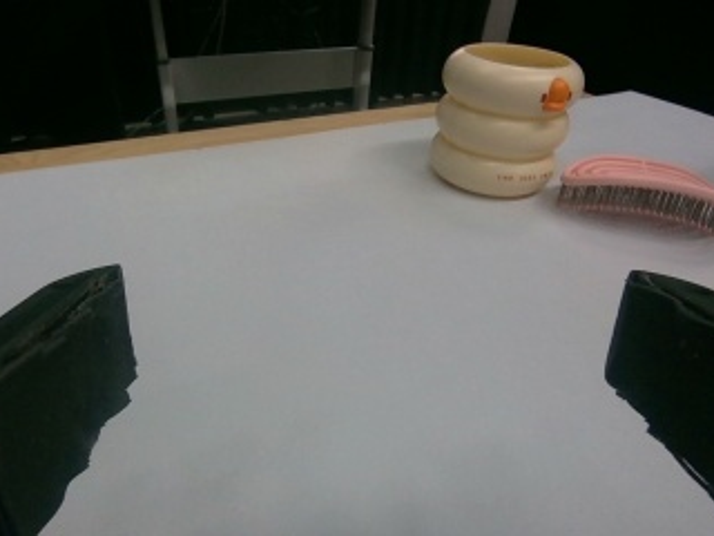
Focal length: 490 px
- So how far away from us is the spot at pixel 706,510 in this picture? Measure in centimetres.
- 19.5 centimetres
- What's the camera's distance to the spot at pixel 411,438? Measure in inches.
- 8.2 inches
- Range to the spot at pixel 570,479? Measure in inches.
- 7.9 inches
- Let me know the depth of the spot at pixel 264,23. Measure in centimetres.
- 186.9 centimetres
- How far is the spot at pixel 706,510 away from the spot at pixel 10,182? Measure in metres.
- 0.465 metres
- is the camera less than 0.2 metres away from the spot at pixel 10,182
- No
